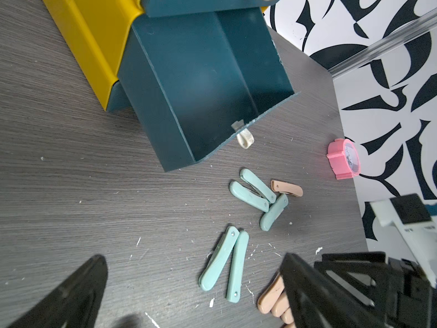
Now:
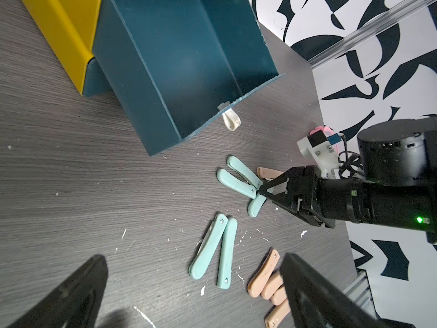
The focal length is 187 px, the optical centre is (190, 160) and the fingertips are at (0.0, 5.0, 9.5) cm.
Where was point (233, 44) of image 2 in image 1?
[249, 62]
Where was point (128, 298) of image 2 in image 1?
[140, 304]
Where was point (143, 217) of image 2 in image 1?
[156, 226]
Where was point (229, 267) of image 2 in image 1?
[238, 281]
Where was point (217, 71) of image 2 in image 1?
[232, 87]
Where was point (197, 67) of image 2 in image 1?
[213, 83]
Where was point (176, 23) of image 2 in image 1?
[194, 43]
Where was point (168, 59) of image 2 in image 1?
[185, 79]
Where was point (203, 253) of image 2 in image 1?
[213, 264]
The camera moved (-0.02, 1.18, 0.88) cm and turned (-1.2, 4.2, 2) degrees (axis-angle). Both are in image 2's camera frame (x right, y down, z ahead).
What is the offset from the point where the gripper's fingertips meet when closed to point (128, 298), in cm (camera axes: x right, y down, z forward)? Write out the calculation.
Same point in image 1: (140, 304)
Lens distortion: small
Without the rotation = (140, 304) rotated by (1.2, -4.2, -2) degrees = (131, 303)
Disparity in y = 303 − 298 = 5 px, too small to triangulate
Depth ≈ 20.8 cm
Right of the camera ≈ -7.0 cm
Down from the camera ≈ 14.5 cm
From the fingertips = (right, down, depth) − fingertips = (-7.0, 14.5, 20.8) − (0.0, 5.0, 9.5) = (-7.0, 9.5, 11.3) cm
Between the fingers? no
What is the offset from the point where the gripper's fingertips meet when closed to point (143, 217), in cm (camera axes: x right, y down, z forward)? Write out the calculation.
Same point in image 1: (156, 226)
Lens distortion: small
Without the rotation = (156, 226) rotated by (1.2, -4.2, -2) degrees = (144, 224)
Disparity in y = 224 − 217 = 7 px, too small to triangulate
Depth ≈ 23.7 cm
Right of the camera ≈ -6.1 cm
Down from the camera ≈ 6.8 cm
From the fingertips = (right, down, depth) − fingertips = (-6.1, 6.8, 23.7) − (0.0, 5.0, 9.5) = (-6.1, 1.8, 14.2) cm
Between the fingers? no
